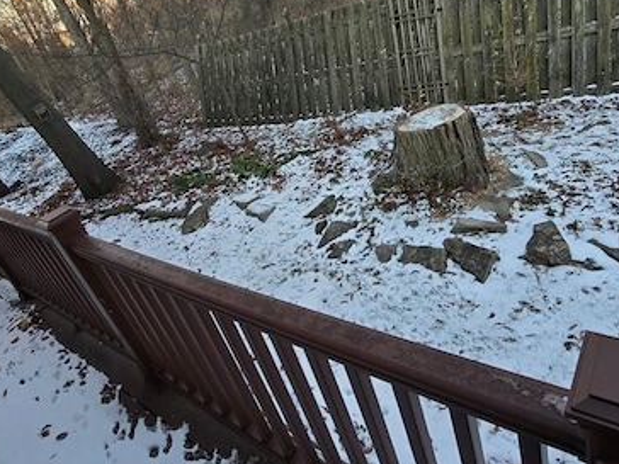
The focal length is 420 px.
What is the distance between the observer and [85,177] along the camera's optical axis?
6.06m

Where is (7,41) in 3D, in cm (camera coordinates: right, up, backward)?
(-1186, 753, -1587)

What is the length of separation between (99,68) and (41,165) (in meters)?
3.87

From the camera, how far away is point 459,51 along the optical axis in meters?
4.83

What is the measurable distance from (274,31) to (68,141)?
11.2ft

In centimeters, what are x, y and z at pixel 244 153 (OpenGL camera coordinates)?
(-90, 110, -573)

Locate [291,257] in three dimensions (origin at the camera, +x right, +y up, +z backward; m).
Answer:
(-0.15, -0.19, -3.56)

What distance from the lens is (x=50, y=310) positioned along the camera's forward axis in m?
3.63

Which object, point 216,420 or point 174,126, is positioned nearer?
point 216,420

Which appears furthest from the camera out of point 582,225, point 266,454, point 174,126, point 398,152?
point 174,126

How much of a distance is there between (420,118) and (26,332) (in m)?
3.69

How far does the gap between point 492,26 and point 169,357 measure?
4.58 m

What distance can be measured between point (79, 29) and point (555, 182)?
734cm

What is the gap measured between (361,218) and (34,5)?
16960mm

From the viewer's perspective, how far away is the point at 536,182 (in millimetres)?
3238

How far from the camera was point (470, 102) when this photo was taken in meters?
5.01

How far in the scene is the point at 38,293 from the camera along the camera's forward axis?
3583 mm

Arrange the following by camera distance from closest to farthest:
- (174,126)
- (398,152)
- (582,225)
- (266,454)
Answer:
(266,454) < (582,225) < (398,152) < (174,126)

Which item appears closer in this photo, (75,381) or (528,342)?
(528,342)

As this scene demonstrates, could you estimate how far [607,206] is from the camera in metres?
2.80

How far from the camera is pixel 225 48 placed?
6.91m

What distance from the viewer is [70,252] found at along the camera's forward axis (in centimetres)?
213

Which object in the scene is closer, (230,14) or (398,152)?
(398,152)
